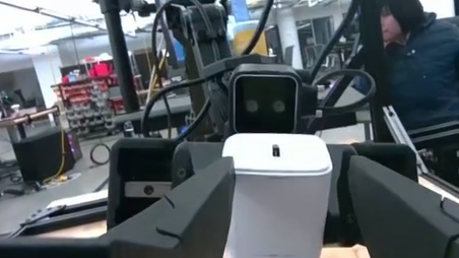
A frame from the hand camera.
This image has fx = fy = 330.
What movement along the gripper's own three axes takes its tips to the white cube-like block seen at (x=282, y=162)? Left by 0.4 cm, up by 0.3 cm, back by 0.2 cm
